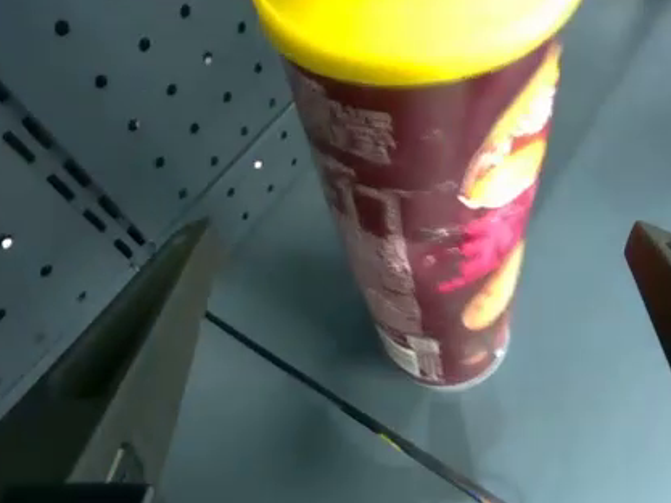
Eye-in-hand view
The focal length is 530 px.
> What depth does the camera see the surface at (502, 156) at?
Approx. 0.129 meters
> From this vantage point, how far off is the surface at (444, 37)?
Approx. 0.100 meters
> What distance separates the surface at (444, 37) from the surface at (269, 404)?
Approx. 0.222 meters
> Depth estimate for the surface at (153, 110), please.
Approx. 0.254 meters
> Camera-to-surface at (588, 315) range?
Approx. 0.266 meters
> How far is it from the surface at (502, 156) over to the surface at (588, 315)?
Approx. 0.174 meters
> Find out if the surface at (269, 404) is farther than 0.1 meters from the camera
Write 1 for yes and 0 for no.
1
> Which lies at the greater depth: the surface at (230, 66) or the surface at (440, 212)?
The surface at (230, 66)
